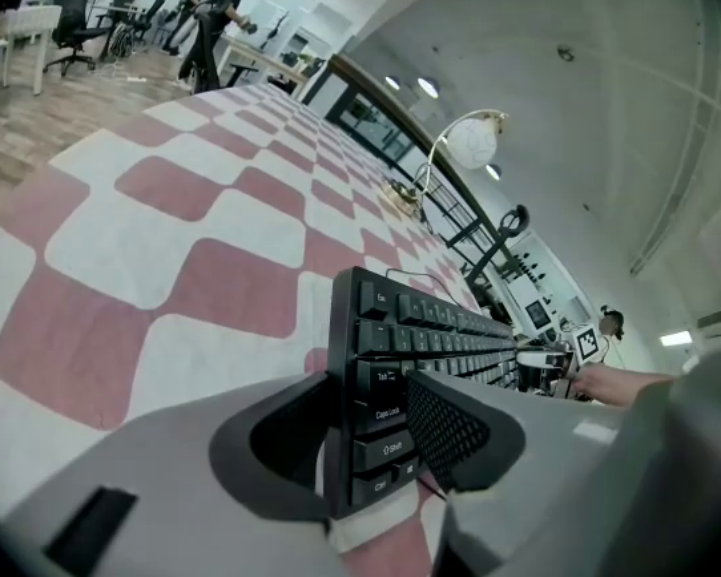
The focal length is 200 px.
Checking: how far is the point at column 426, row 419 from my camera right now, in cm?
9.1cm

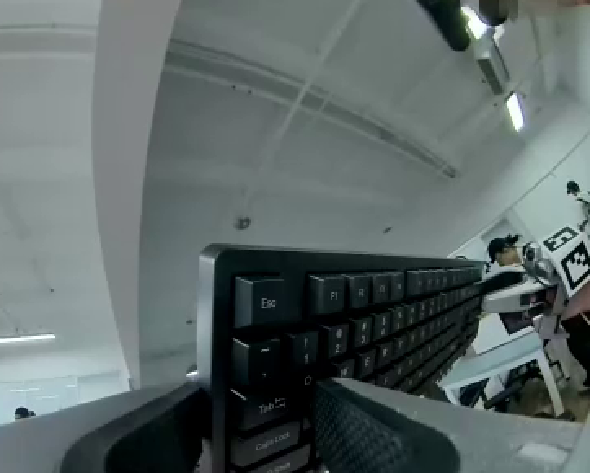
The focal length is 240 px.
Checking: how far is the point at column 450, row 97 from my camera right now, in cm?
320.0cm

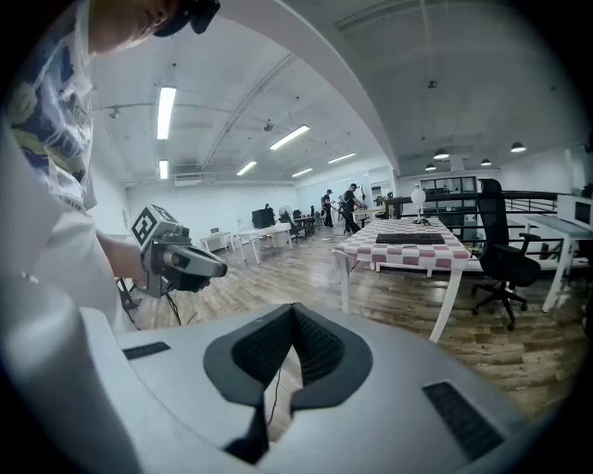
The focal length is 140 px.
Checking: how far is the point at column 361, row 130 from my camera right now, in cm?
427.4cm

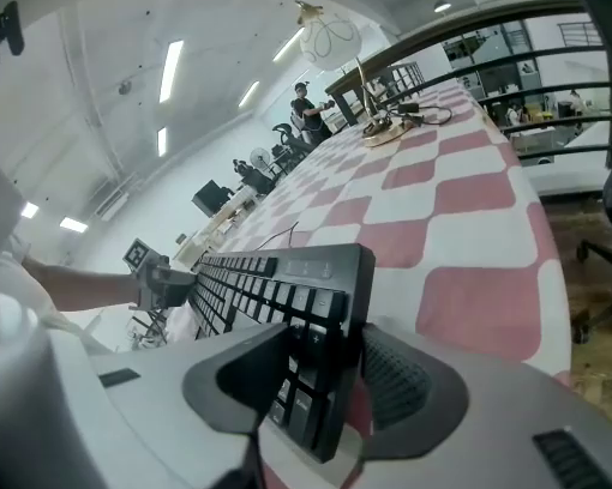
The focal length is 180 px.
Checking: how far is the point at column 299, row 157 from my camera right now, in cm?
542.6cm

